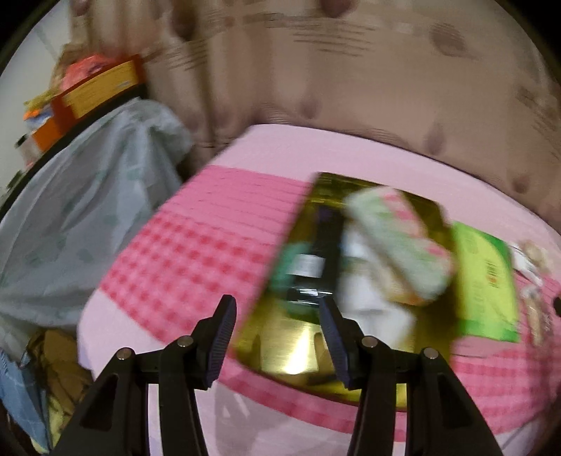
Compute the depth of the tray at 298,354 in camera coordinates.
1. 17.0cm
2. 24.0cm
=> 1
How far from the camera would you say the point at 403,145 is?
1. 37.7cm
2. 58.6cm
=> 1
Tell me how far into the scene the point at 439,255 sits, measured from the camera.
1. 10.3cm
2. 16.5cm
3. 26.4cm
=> 2
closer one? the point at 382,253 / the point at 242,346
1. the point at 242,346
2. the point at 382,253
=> 1
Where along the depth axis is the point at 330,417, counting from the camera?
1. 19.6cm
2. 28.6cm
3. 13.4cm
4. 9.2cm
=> 3
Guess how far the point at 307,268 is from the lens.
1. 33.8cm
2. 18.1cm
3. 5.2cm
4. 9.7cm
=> 2
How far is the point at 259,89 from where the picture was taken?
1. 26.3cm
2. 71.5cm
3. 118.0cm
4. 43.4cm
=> 4
